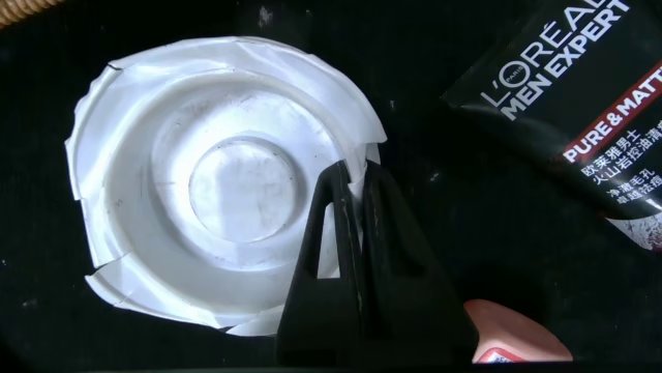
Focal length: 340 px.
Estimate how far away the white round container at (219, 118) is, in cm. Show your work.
Actual size ≈ 10.0 cm
Edge pixels: (183, 321), (250, 38)
Apparent size = √((250 - 183)² + (321 - 38)²) = 291 px
Depth = focal length × actual size / apparent size = 340 × 10.0 / 291 = 11.7 cm
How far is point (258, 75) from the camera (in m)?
0.104
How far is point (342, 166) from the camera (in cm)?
10.9
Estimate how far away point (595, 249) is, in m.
0.160
